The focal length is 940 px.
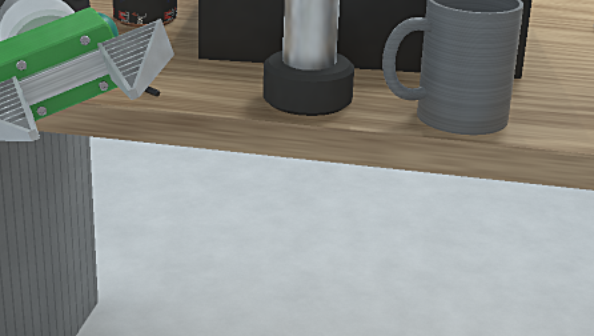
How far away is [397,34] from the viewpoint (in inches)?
28.27

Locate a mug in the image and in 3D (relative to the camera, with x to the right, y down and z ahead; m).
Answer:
(462, 60), at (0.127, -0.082, 0.714)

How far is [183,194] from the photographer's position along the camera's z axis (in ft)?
6.616

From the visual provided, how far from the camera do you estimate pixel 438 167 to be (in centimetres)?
73.8

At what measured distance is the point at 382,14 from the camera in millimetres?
845

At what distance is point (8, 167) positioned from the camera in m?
1.233

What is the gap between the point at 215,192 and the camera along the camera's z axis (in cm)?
202.7

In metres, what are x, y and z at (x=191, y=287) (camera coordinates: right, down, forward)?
(-0.189, 0.212, 1.694)

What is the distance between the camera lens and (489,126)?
0.739 m

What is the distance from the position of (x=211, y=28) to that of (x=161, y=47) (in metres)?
0.391

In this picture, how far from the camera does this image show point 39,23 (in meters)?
0.527

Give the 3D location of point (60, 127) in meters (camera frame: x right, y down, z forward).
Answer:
(-0.196, -0.034, 0.781)
